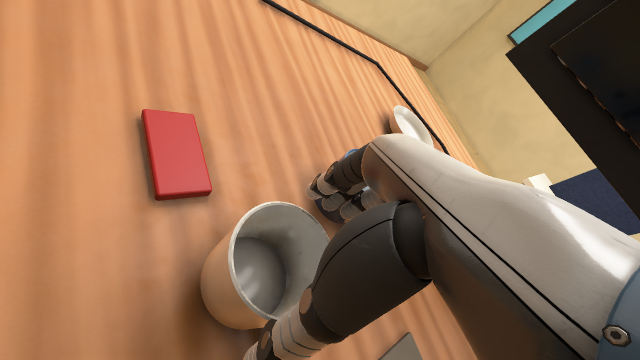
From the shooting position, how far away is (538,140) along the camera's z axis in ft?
11.334

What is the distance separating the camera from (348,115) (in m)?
0.631

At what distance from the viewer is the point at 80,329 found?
203 mm

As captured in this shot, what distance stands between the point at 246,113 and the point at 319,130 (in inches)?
6.30

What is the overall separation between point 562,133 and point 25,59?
4632 mm

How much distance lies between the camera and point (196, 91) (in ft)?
1.273

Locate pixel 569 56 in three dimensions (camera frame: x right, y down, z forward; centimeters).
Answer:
(40.1, -19.9, 40.2)

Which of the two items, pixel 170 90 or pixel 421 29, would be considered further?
pixel 421 29

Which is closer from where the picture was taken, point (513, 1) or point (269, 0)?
point (269, 0)

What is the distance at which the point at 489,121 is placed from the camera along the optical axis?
152.04 inches

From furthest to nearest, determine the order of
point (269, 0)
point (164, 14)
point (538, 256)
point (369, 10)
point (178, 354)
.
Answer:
point (369, 10)
point (269, 0)
point (164, 14)
point (178, 354)
point (538, 256)

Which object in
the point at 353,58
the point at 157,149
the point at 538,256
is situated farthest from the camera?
the point at 353,58

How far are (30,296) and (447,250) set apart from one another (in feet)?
0.985

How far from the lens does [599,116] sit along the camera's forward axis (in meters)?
0.404

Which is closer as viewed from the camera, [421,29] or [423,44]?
[421,29]

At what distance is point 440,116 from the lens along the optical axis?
43.80 inches

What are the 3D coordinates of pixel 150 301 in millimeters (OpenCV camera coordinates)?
(-160, 115, 237)

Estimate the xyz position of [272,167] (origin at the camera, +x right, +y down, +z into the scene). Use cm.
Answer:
(-7.7, -2.0, 40.4)

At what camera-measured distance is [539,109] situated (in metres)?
3.428

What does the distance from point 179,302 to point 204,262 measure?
4.4 centimetres

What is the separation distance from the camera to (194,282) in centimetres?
26.5

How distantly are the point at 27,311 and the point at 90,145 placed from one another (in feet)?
0.525

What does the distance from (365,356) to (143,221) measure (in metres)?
0.325
